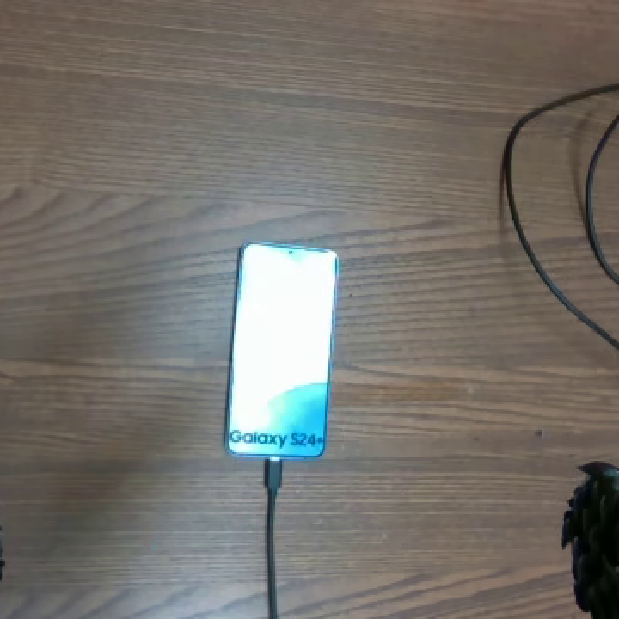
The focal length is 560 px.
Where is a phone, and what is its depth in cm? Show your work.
Pixel: (284, 329)
Endpoints: (274, 456), (289, 247)
Apparent size = sqrt((289 - 274)^2 + (456 - 247)^2) = 210 px
True size ≈ 15.6 cm
Distance = focal length * true size / apparent size = 560 * 15.6 / 210 = 41.6 cm
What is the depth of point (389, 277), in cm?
44.6
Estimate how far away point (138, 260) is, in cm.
40.9
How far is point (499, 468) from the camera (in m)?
0.454
